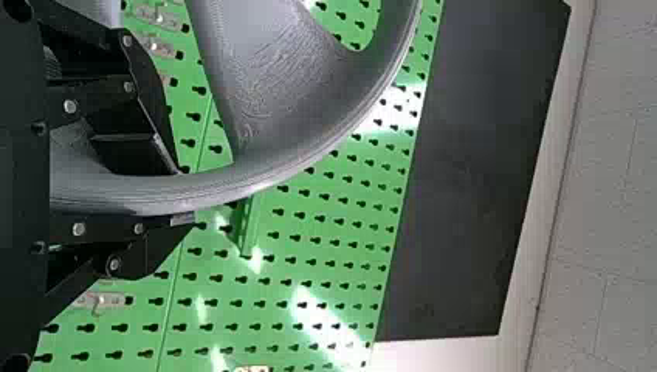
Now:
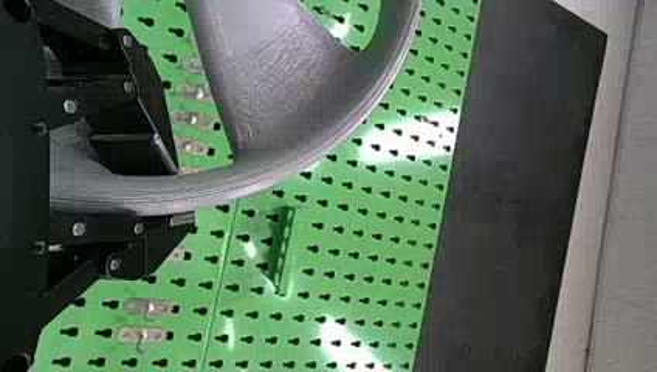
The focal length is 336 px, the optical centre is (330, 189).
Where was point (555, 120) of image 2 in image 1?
[519, 90]
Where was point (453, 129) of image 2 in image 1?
[420, 94]
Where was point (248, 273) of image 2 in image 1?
[211, 236]
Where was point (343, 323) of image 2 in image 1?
[309, 285]
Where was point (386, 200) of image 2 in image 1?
[352, 164]
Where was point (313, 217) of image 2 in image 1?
hidden
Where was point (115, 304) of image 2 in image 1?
hidden
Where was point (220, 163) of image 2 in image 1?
[179, 121]
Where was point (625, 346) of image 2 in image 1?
[569, 303]
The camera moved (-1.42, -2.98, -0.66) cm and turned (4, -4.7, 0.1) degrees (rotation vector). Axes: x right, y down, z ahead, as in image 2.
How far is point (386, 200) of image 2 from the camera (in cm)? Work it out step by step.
Same point in image 1: (352, 164)
Lens distortion: small
With the camera's turn undone = (352, 164) rotated by (-4, 4.7, -0.1) degrees = (380, 187)
Disparity in y = 187 - 200 = -13 px
Pixels from centre = 187 - 189 = -2 px
Depth = (focal length · move down - pixels from centre · move ahead) / disparity = (336 · (-2.98) - (-2) · (-0.66)) / (-13) = (-1001.28 - 1.32) / (-13) = -1002.6 / (-13) = 77.1 cm
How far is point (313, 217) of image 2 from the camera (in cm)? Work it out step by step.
Same point in image 1: hidden, so can't triangulate
Depth ≈ 71.1 cm
